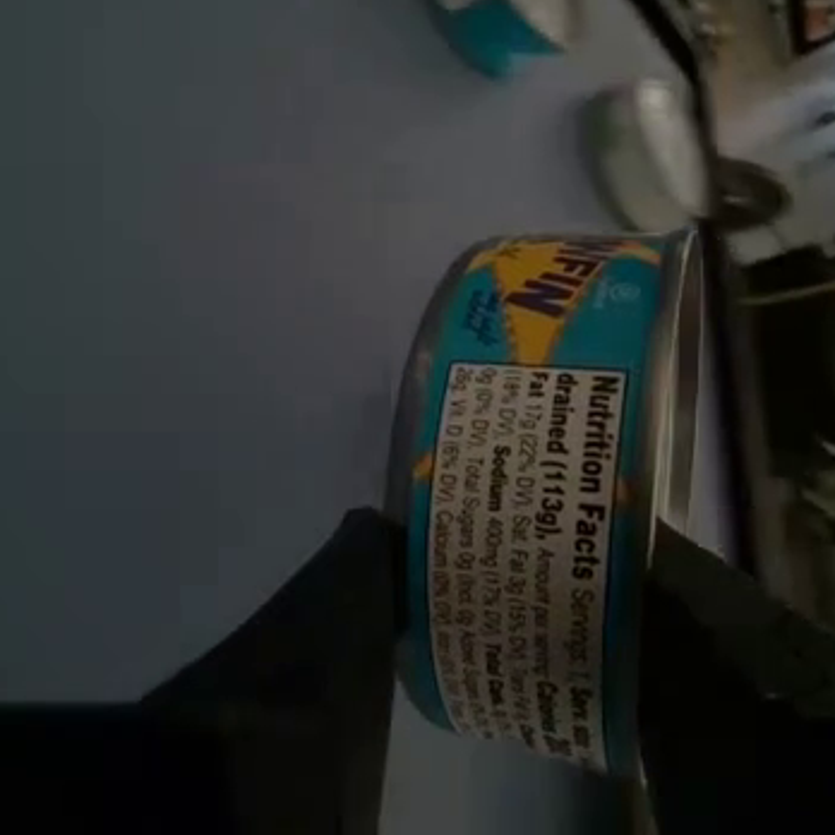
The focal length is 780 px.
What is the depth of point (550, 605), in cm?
9.0
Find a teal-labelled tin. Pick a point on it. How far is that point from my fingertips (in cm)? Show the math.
Where the fingertips would meet: at (491, 547), depth: about 10.9 cm
Teal-labelled tin: at (545, 401), depth: about 9.3 cm
Ahead = object depth - fingertip depth = 9.3 - 10.9 = -1.6 cm
Right of the fingertips: about 0.5 cm
Down from the fingertips: about -2.0 cm
Total distance = sqrt(ahead^2 + right^2 + down^2) = sqrt((-1.6)^2 + 0.5^2 + (-2.0)^2) = 2.6 cm
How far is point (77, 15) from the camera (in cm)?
19.1
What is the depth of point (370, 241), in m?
0.261
